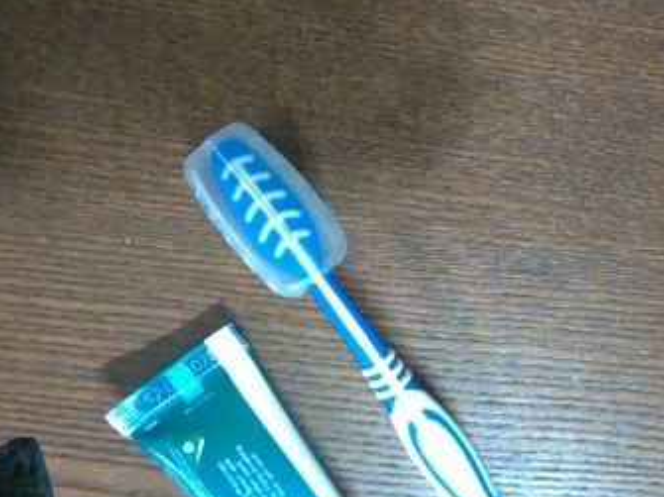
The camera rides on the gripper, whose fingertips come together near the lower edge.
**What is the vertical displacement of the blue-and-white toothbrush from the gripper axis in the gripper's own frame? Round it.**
Up: 0.02 meters.

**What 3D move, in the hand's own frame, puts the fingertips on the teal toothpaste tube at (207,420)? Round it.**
Left: 0.03 meters, down: 0.03 meters, forward: 0.04 meters.

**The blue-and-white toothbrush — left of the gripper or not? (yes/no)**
Yes.

